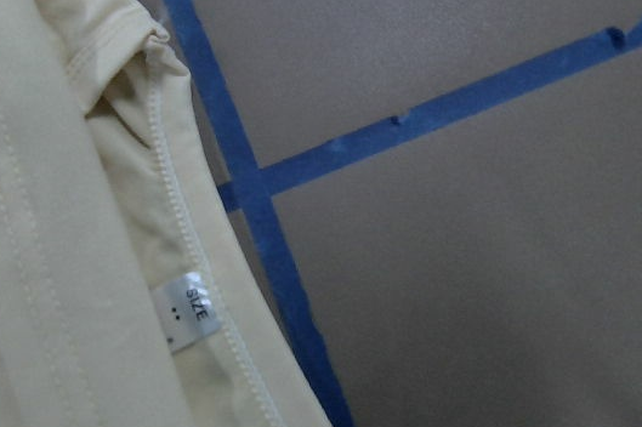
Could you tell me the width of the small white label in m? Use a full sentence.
A gripper closing on the small white label needs an opening of about 0.018 m.
